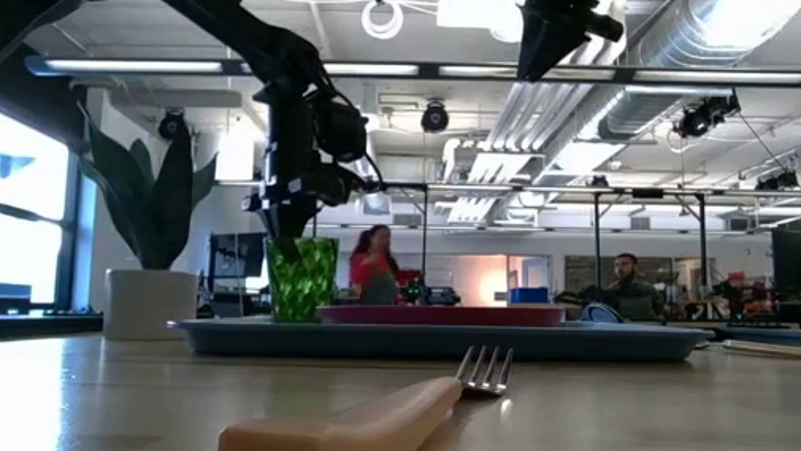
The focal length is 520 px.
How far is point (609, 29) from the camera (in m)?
0.593
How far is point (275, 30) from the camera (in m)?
0.622
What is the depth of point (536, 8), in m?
0.552
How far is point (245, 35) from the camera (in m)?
0.601
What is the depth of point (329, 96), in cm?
66.4
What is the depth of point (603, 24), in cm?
61.9
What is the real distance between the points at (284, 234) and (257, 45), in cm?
22.4
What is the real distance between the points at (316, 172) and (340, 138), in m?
0.126
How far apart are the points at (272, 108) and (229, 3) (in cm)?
12.2
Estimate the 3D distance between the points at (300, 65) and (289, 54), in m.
0.018
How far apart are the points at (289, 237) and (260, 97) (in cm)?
17.5
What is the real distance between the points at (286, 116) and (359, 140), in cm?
10.9
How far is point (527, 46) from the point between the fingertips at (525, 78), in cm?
3.8
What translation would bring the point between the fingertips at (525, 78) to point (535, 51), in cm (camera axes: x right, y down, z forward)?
0.2, -1.8, -3.6
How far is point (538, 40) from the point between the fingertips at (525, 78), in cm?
5.1
